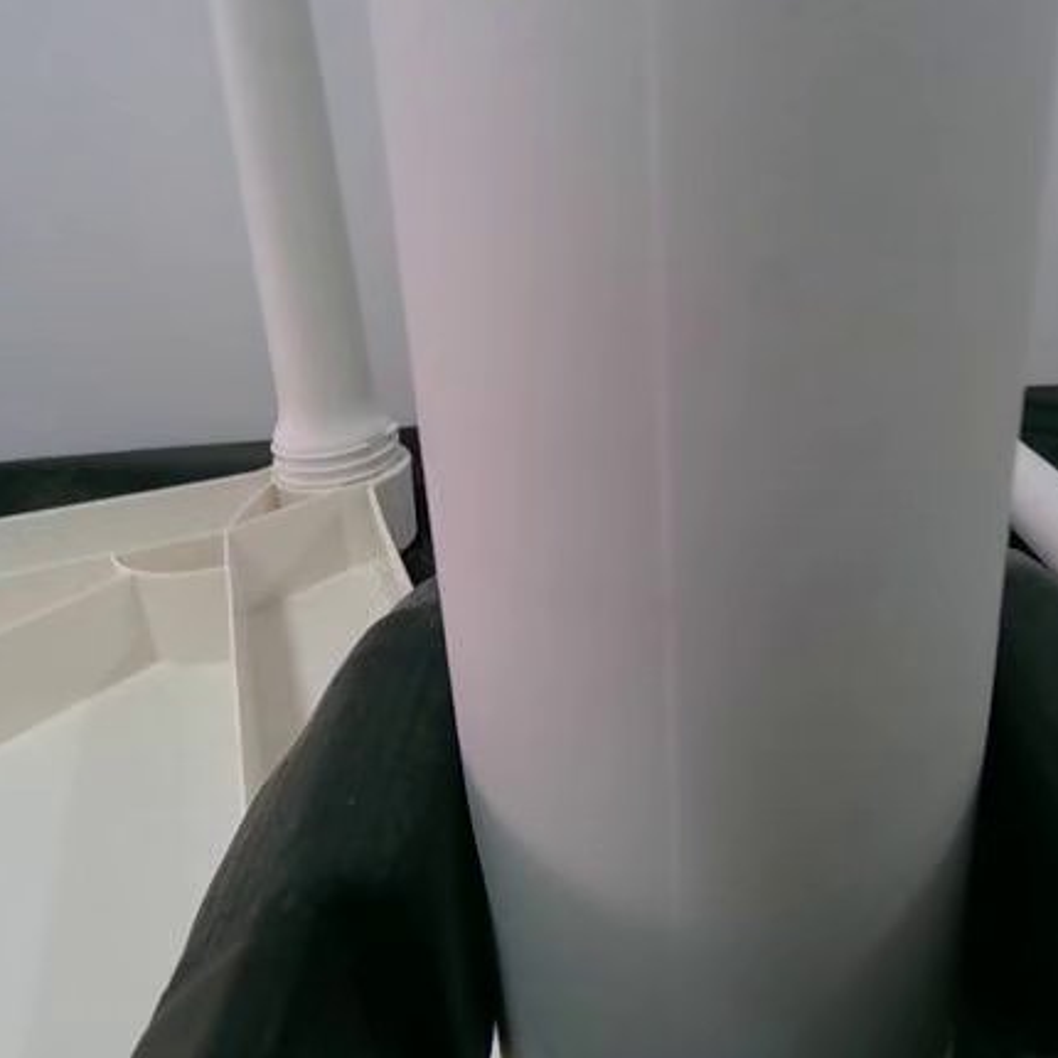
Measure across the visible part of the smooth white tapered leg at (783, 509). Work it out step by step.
Real size ≈ 3.3 cm
Opposite edges: (434, 509), (1005, 509)
Apparent size = 1005 - 434 = 571 px
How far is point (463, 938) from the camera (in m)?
0.06
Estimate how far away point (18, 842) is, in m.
0.23
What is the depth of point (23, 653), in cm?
27.2
